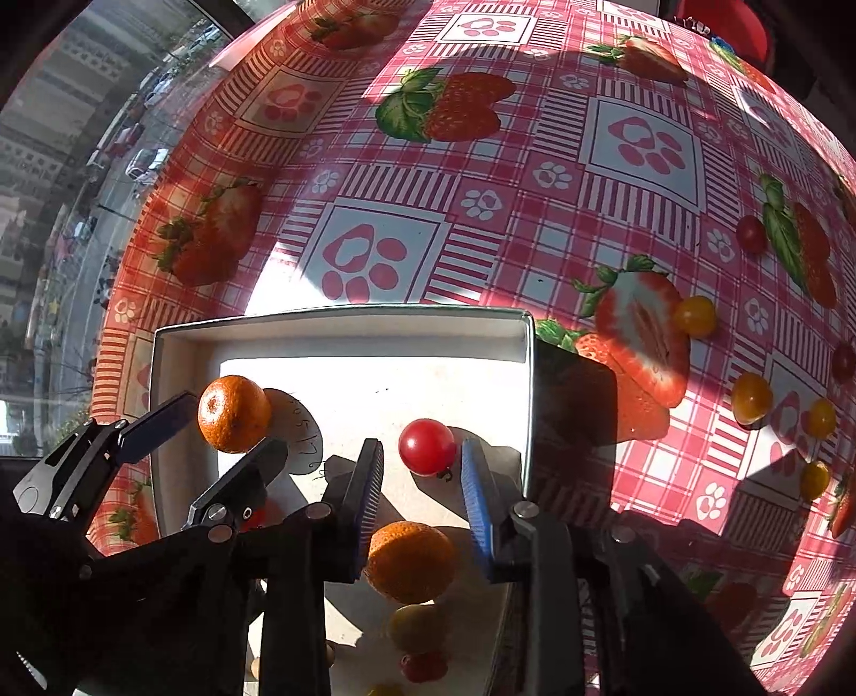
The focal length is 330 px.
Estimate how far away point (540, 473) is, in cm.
12.5
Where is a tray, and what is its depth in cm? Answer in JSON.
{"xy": [352, 373], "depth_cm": 14.7}
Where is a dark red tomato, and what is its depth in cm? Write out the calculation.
Location: (426, 443)
Edge pixels: (427, 418), (427, 476)
Apparent span = 476 - 418 = 58 px
Actual span: about 2.2 cm
Distance from the camera = focal length * actual span / apparent span = 330 * 2.2 / 58 = 12.5 cm
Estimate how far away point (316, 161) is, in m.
0.179
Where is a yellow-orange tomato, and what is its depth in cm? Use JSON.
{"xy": [694, 315], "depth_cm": 10.0}
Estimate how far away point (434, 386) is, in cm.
13.7
